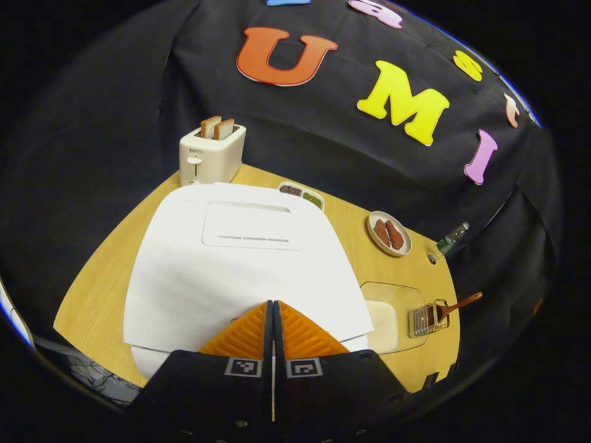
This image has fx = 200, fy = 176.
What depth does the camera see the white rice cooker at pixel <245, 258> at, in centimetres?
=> 19.2
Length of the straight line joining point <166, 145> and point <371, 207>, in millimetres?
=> 914
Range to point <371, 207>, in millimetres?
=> 804
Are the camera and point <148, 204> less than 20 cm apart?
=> no
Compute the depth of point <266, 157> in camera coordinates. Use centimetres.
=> 68.6
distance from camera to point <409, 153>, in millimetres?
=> 615
